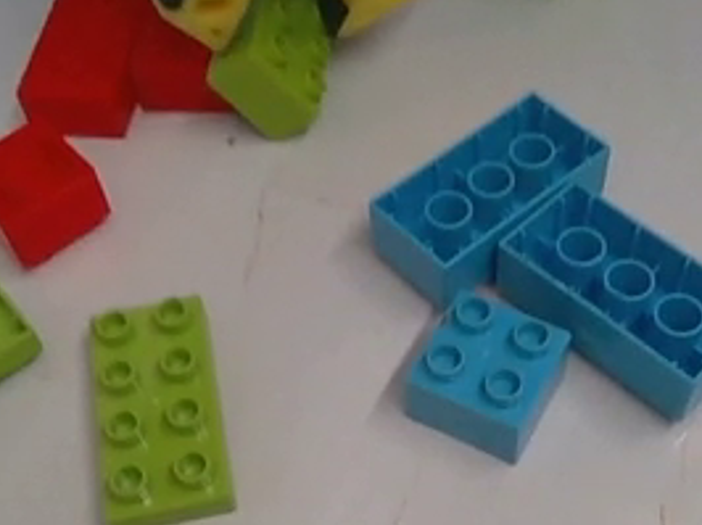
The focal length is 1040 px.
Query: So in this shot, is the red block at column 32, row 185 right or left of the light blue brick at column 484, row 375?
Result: Left
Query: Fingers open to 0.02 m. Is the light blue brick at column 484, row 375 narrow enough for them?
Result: No
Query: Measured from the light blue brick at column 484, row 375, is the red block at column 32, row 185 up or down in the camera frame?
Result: Up
